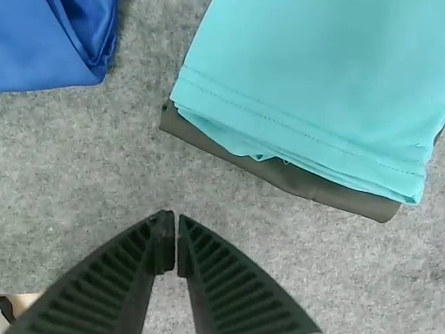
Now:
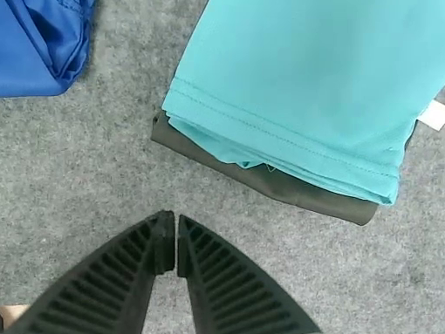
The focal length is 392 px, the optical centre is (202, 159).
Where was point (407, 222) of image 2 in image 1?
[431, 217]
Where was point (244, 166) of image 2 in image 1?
[257, 158]
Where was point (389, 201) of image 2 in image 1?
[413, 201]
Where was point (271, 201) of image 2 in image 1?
[286, 194]
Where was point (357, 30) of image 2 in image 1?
[386, 13]
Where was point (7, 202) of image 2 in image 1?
[13, 191]
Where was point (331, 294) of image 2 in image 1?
[346, 288]
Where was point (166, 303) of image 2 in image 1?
[174, 293]
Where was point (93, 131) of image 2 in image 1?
[100, 118]
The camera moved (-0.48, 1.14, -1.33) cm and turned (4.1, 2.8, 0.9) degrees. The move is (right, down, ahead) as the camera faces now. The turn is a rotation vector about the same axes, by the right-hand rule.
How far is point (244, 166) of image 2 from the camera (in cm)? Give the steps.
Same point in image 1: (257, 158)
Lens distortion: small
With the camera's turn undone = (257, 158) rotated by (-4.1, -2.8, -0.9) degrees = (238, 185)
Disparity in y = 185 - 166 = 19 px
Pixels from centre = 185 - 159 = 26 px
Depth = (focal length · move down - pixels from centre · move ahead) / disparity = (392 · 1.14 - 26 · (-1.33)) / 19 = (446.88 - (-34.58)) / 19 = 481.46 / 19 = 25.3 cm
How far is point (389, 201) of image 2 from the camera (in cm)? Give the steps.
Same point in image 1: (413, 201)
Lens distortion: small
With the camera's turn undone = (413, 201) rotated by (-4.1, -2.8, -0.9) degrees = (392, 225)
Disparity in y = 225 - 201 = 24 px
Pixels from centre = 225 - 159 = 66 px
Depth = (focal length · move down - pixels from centre · move ahead) / disparity = (392 · 1.14 - 66 · (-1.33)) / 24 = (446.88 - (-87.78)) / 24 = 534.66 / 24 = 22.3 cm
